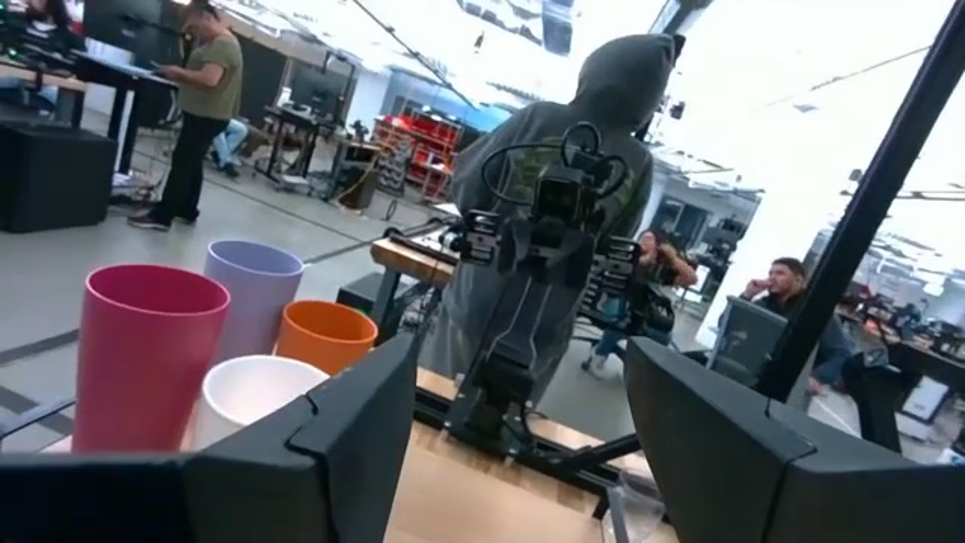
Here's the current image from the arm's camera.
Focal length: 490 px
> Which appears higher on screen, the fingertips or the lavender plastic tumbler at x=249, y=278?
the lavender plastic tumbler at x=249, y=278
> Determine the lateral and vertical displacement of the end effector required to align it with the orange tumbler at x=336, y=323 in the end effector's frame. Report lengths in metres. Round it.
left by 0.14, down by 0.13
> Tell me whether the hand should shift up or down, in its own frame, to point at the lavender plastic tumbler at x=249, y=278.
down
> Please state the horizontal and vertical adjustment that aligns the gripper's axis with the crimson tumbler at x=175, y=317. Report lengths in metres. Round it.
left by 0.19, down by 0.06
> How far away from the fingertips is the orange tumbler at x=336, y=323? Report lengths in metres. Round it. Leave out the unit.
0.36
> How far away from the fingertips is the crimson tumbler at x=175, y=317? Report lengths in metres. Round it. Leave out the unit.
0.25
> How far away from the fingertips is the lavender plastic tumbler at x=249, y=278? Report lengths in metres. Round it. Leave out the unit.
0.33
